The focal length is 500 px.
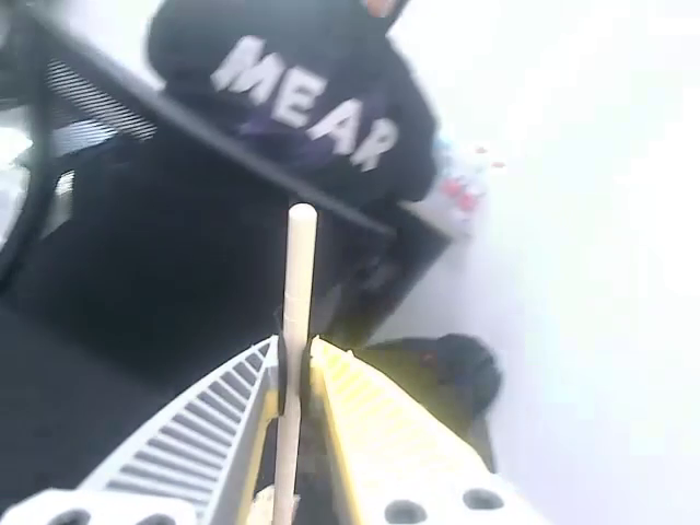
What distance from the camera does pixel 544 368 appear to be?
87.4 centimetres

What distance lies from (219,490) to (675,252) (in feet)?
2.716

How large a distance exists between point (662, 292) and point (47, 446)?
78.9 centimetres

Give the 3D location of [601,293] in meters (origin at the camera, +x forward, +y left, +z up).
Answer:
(0.816, -0.429, -0.061)

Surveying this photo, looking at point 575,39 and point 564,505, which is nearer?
point 564,505

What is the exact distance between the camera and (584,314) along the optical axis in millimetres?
834

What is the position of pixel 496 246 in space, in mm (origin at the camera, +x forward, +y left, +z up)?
(1044, -331, 20)

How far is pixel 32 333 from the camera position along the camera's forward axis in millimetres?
514

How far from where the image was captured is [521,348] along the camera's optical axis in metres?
0.927

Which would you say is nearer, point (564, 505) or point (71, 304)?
point (71, 304)

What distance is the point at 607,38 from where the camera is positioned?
936 millimetres

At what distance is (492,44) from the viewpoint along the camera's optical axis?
1.041 metres

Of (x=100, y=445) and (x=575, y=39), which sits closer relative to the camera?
(x=100, y=445)

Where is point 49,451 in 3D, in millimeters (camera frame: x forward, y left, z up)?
(426, 246, -167)

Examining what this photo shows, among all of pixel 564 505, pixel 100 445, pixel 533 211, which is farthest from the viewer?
pixel 533 211

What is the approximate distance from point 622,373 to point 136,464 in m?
0.824

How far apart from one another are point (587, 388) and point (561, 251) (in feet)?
0.813

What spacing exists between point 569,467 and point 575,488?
0.100 feet

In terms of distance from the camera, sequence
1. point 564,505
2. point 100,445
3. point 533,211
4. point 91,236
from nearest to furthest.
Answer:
point 100,445
point 91,236
point 564,505
point 533,211

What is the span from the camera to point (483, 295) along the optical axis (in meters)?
1.035

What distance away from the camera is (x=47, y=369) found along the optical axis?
0.489m

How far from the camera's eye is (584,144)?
92.3cm

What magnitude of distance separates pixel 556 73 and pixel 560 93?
5.5cm
